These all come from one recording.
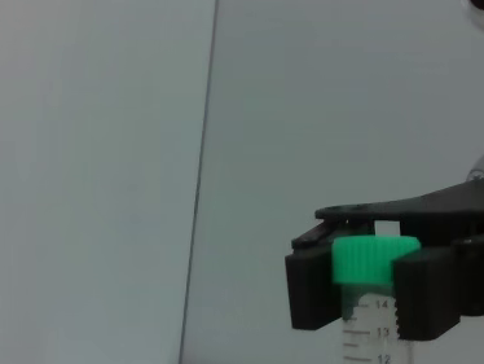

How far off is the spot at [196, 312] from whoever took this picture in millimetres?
893mm.
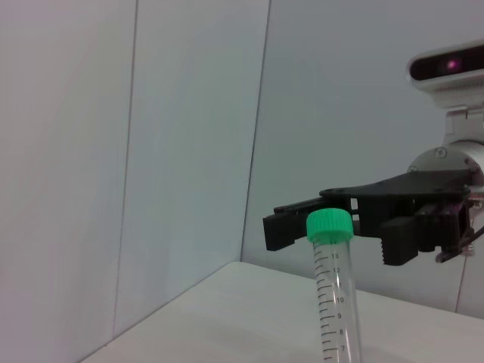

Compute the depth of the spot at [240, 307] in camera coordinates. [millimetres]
680mm.
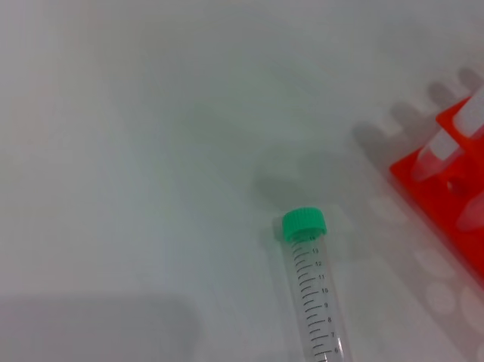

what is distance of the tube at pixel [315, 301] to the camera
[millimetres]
200mm.
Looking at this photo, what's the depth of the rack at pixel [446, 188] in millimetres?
255mm.
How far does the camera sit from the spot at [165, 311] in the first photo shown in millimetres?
838mm.
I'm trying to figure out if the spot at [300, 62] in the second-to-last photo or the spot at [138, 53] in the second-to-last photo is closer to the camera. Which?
The spot at [138, 53] in the second-to-last photo.
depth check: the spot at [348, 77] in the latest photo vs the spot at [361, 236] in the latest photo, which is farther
The spot at [348, 77] in the latest photo.
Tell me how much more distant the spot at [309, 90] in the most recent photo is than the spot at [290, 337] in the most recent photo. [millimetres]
80mm.
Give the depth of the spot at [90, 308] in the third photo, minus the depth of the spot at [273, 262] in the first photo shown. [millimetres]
-673mm.
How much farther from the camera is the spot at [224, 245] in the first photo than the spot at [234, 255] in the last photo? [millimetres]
663mm.
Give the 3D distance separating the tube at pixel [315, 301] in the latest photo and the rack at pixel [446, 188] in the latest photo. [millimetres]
110mm.
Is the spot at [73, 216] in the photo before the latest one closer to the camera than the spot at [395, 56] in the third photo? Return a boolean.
False
